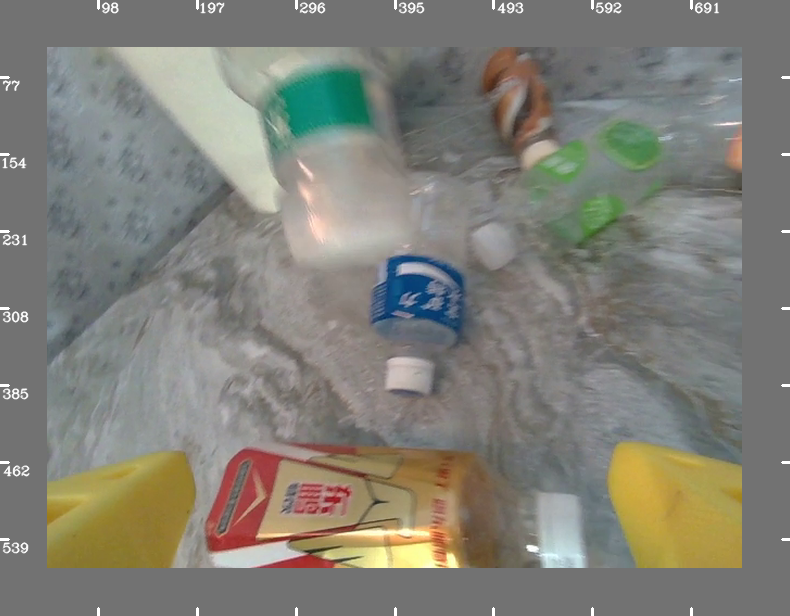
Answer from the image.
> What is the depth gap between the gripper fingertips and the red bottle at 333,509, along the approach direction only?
I'd say 6.7 cm.
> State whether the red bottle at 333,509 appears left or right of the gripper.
Pretty sure it's left.
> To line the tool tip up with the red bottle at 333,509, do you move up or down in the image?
The answer is down.
